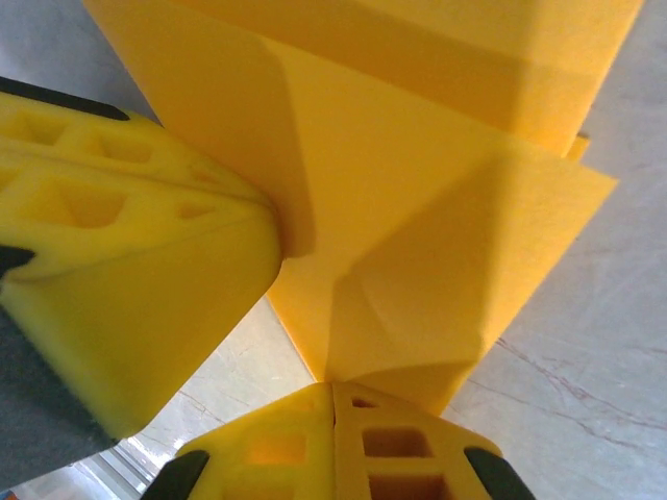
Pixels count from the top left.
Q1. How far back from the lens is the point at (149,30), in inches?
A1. 2.7 inches

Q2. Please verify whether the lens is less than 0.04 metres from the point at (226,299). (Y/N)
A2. N

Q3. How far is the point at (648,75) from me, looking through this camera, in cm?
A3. 4.1 centimetres

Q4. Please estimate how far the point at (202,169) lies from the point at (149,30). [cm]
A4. 2.5 centimetres

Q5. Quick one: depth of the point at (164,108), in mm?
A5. 76 millimetres

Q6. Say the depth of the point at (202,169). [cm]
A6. 7.1 centimetres

